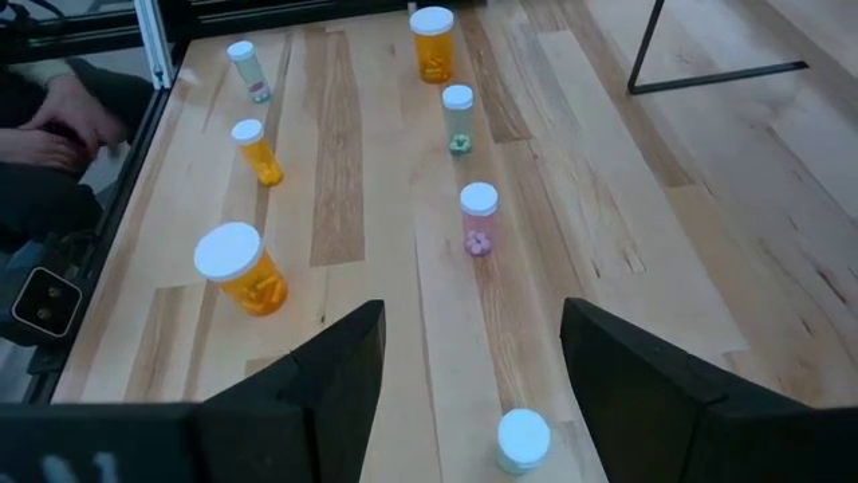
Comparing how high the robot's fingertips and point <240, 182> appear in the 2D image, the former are lower.
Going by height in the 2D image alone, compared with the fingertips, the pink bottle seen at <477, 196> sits higher.
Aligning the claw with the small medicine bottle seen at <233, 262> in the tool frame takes 146 mm to the left and 58 mm down.
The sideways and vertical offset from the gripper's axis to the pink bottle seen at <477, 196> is 19 mm to the right and 23 mm down.
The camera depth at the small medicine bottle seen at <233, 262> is 290 mm.
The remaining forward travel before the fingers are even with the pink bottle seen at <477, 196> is 209 mm.
